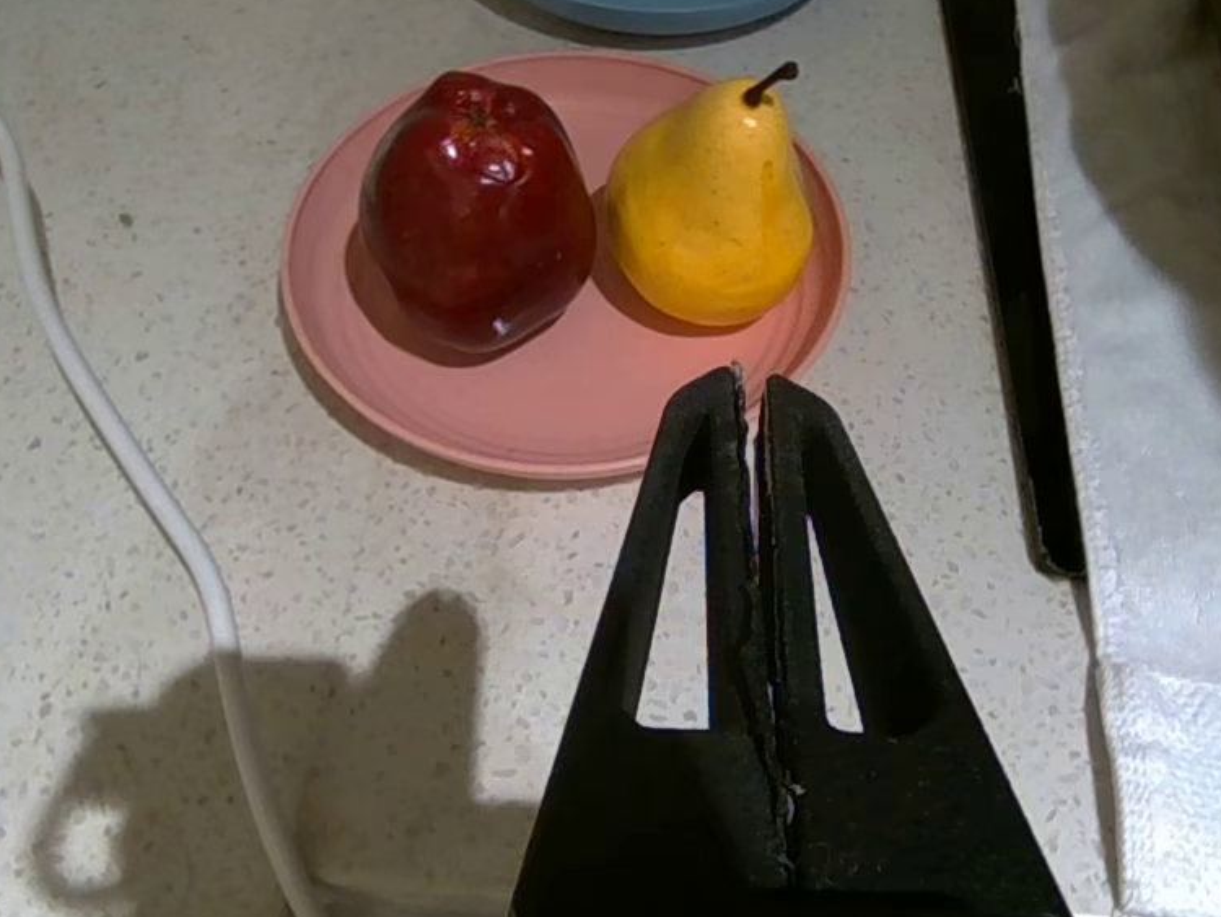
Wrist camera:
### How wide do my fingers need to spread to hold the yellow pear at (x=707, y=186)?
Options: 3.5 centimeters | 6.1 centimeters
6.1 centimeters

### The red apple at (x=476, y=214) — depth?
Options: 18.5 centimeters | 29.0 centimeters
29.0 centimeters

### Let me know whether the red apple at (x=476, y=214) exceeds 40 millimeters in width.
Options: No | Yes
Yes

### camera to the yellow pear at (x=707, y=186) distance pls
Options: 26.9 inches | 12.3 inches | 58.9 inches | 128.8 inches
12.3 inches

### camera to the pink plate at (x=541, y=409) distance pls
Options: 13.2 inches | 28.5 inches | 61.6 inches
13.2 inches

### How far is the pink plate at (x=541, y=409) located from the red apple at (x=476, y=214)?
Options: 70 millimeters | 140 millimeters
70 millimeters

